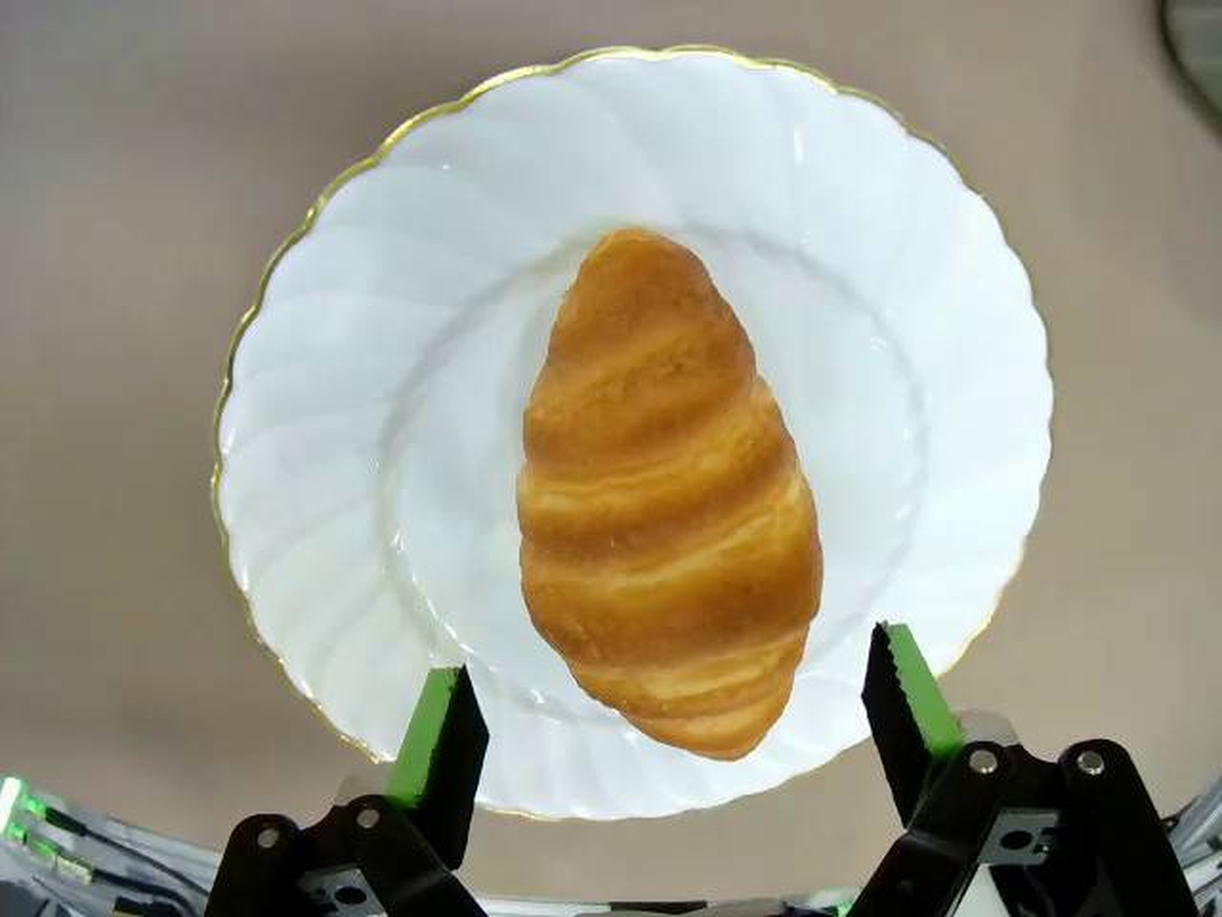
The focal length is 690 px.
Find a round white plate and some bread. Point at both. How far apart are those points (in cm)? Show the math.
Round white plate: at (365, 383), depth ≈ 14.5 cm
Bread: at (669, 497), depth ≈ 13.4 cm
Difference across the image ≈ 7.0 cm
Depth difference = 14.5 - 13.4 = 1.1 cm
Distance = sqrt(difference across the image^2 + depth difference^2) = sqrt(7.0^2 + 1.1^2) = 7.1 cm
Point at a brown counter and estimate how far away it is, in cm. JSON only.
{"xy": [115, 191], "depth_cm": 12.4}
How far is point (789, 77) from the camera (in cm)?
12.3
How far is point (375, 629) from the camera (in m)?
0.176
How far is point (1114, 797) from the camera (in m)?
0.073
